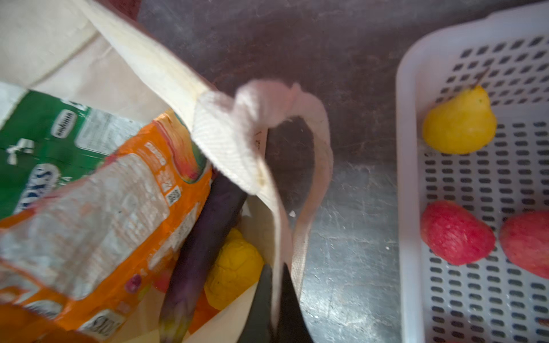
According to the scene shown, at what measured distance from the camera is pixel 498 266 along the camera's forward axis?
0.650 feet

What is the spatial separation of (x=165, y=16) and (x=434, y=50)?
565 millimetres

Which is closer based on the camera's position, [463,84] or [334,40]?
[463,84]

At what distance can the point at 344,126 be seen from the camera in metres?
0.279

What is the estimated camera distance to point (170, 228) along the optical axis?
0.154 m

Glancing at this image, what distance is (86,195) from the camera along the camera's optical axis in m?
0.109

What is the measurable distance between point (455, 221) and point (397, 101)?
116 mm

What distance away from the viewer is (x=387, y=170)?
9.86 inches

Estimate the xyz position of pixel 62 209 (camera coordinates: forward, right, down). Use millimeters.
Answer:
(101, -109, 21)

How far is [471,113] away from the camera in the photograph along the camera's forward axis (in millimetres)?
178

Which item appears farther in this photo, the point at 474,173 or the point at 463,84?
the point at 474,173

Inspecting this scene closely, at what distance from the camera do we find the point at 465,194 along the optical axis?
0.215m

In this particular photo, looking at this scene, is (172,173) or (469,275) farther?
(469,275)

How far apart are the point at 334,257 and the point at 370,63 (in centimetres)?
26.3

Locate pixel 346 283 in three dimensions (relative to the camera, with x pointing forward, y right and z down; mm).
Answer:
(249, 98, 141)

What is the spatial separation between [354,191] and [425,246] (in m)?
0.094

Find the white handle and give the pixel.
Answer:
(322, 170)

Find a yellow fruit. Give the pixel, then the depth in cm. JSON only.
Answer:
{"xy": [234, 267], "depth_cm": 19.9}

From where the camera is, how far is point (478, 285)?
203 millimetres

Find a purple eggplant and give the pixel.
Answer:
[204, 243]
